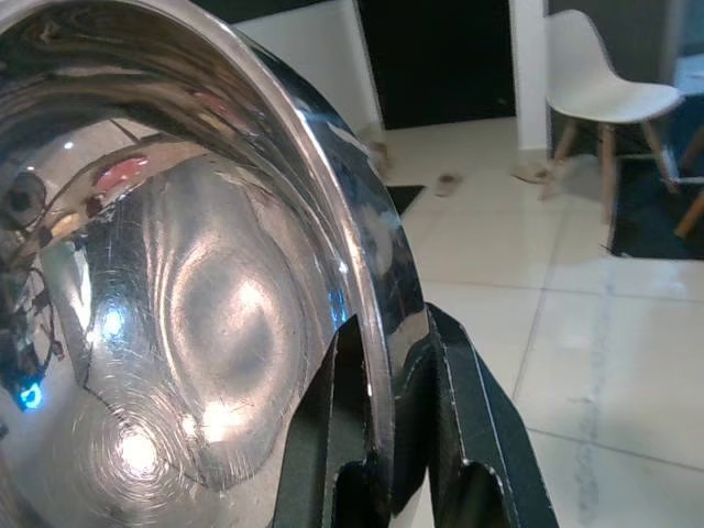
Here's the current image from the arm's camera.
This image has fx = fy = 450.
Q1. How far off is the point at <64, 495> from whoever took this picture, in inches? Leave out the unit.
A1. 5.3

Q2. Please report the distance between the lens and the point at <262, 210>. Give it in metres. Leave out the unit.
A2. 0.116

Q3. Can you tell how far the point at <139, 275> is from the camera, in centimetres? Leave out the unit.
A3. 13.8

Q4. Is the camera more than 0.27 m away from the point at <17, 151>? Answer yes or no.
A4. no

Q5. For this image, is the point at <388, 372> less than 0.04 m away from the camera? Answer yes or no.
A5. no

